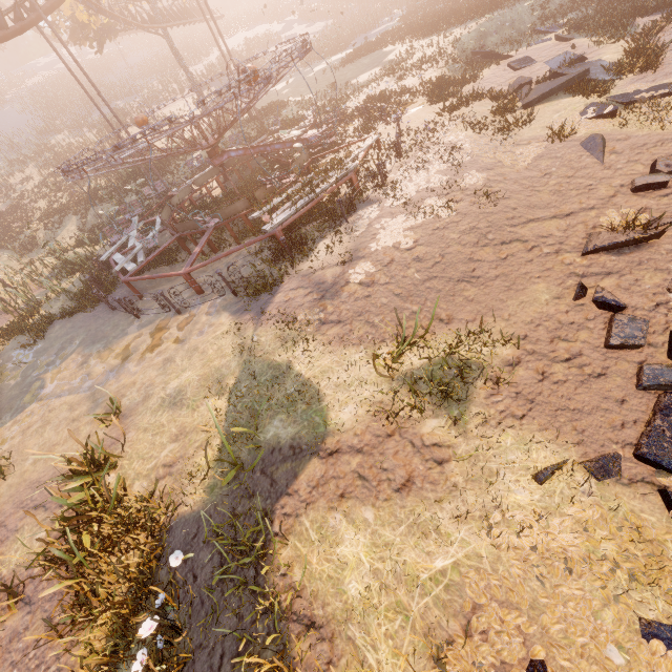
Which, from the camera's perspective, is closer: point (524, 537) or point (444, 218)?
point (524, 537)

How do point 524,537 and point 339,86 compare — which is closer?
point 524,537

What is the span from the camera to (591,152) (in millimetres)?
8469

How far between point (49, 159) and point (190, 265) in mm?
37036

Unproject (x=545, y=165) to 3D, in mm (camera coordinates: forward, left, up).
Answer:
(8867, -5528, 4503)

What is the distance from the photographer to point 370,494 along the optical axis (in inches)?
182

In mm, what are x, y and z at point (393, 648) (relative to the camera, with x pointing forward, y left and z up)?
(3523, -600, -3276)

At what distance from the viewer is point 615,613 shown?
3107 millimetres

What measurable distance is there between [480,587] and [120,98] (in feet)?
185

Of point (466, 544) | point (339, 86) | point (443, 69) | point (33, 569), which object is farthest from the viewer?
point (339, 86)

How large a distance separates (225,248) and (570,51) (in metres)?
15.7

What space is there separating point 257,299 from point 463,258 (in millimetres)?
5094

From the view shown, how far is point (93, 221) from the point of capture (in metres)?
23.2

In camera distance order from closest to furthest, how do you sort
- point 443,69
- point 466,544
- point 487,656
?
point 487,656
point 466,544
point 443,69

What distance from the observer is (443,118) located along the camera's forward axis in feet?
42.0

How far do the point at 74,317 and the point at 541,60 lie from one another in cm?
2190

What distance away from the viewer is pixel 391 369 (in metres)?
5.96

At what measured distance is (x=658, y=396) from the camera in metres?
4.34

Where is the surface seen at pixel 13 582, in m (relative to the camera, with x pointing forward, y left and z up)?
(5.52, 5.30, -4.04)

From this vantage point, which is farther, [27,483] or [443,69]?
[443,69]

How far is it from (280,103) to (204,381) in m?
23.1

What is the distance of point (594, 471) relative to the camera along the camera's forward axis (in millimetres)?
4043

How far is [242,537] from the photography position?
462 centimetres
